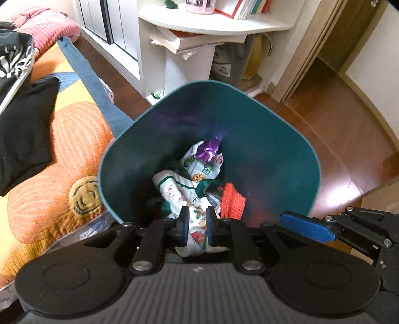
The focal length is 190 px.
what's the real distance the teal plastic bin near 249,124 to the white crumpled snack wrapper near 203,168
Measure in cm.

12.9 cm

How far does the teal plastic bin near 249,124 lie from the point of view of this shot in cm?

27.8 cm

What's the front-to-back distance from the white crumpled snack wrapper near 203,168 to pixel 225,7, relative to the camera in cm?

6.1 cm

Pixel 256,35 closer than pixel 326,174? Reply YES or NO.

YES

